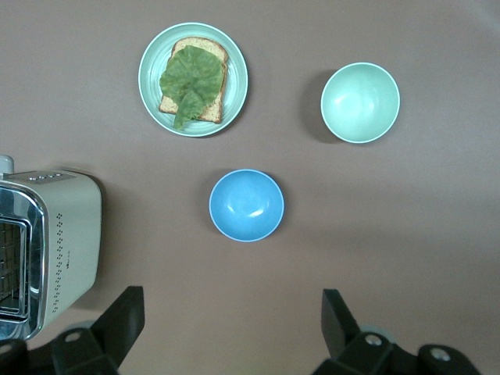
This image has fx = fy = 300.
The distance separating the blue bowl seen at (x=247, y=202) from the fingertips is 431 millimetres.
